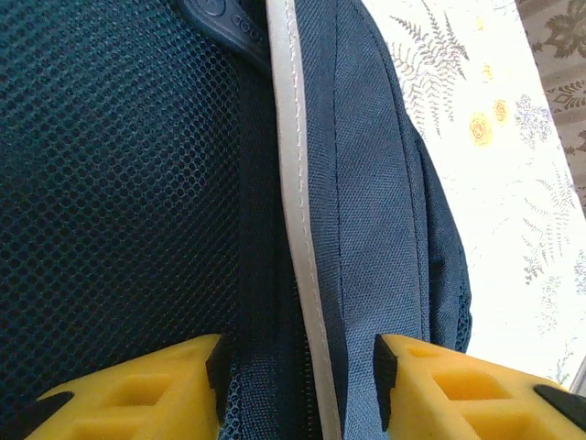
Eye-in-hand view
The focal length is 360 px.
Q1. What's the depth to pixel <93, 98>, in inches? Leave out the unit.
A1. 3.1

Q2. What's the distance to pixel <30, 317> from the camera position, in inches? Leave out the unit.
A2. 2.7

Q3. What is the depth value of pixel <267, 404>, in inches? Leave out the unit.
A3. 3.4

Q4. I need the actual distance from pixel <93, 98> to pixel <108, 205>, not the on-screen one. (in inches) Leave out the unit.
A4. 1.0

